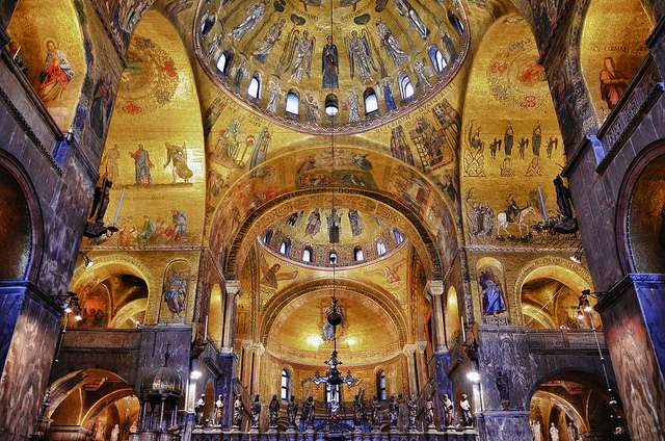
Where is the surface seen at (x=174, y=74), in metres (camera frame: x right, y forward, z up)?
(-5.00, 16.44, 4.61)

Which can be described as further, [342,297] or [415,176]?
[342,297]

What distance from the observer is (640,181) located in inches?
308

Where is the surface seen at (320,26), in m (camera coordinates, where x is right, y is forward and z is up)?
(-0.47, 20.69, 7.69)

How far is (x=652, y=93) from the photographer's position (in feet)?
23.3

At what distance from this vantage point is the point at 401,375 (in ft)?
92.3

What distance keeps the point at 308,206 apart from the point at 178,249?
628 cm

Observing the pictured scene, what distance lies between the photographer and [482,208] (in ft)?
61.3

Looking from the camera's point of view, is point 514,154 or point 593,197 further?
point 514,154

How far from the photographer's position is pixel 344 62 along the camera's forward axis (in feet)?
69.2

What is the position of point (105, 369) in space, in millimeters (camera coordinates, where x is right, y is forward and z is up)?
(-7142, 16391, -4691)

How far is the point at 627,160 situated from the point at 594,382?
1126 centimetres

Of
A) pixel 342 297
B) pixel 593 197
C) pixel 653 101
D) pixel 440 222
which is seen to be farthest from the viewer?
pixel 342 297

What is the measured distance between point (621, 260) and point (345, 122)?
13768 millimetres

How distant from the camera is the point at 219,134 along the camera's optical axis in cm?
1864

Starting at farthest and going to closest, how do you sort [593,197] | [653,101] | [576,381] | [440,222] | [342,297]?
1. [342,297]
2. [440,222]
3. [576,381]
4. [593,197]
5. [653,101]

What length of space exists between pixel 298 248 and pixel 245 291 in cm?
437

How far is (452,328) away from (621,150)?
41.9 ft

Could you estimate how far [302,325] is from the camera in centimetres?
3122

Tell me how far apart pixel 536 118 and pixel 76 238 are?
1435 cm

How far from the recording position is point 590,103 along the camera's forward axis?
942cm

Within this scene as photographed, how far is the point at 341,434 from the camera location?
14.0 meters

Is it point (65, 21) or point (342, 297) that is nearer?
point (65, 21)
